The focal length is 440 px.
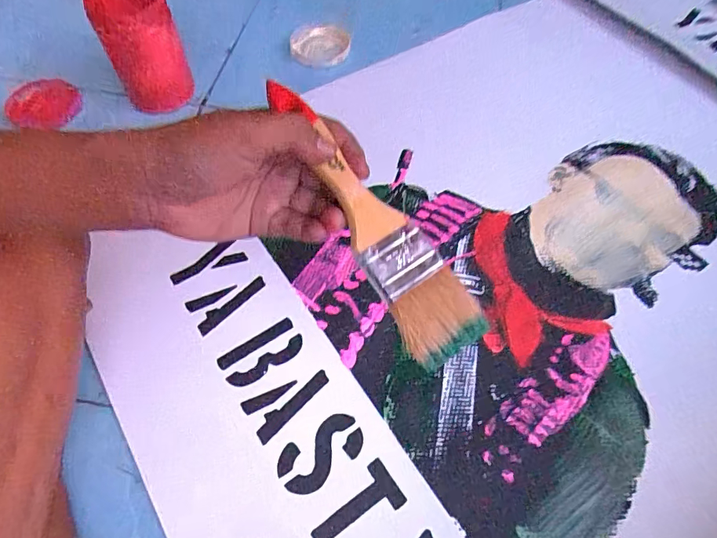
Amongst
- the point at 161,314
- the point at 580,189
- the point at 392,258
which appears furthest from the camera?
the point at 580,189

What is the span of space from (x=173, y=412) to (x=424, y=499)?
0.775 ft

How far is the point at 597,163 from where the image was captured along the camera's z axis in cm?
55.1

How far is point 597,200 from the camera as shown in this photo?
20.63 inches

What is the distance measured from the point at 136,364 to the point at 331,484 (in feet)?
0.71

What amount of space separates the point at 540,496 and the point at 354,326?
8.60 inches

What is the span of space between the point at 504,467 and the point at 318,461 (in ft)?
0.53

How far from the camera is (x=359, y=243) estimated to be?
0.753ft

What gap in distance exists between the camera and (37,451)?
12.02 inches

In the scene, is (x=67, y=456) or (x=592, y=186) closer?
(x=67, y=456)

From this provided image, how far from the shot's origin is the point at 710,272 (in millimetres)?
482

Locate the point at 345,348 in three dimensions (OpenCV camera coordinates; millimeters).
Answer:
(-13, 78, 434)

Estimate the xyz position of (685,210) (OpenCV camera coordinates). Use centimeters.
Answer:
(38.2, -6.8, 51.9)

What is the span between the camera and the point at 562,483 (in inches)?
14.86

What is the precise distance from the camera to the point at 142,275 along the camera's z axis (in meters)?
0.46

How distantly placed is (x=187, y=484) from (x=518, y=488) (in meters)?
0.28

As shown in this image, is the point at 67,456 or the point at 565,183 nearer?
the point at 67,456

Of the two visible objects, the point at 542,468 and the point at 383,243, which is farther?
the point at 542,468

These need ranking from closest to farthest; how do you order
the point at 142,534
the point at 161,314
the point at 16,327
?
the point at 16,327 → the point at 142,534 → the point at 161,314

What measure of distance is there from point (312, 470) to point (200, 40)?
827mm

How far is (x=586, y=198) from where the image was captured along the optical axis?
20.64 inches

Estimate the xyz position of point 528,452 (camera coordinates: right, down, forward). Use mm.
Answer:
(150, 162, 392)

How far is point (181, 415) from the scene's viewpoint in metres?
0.41
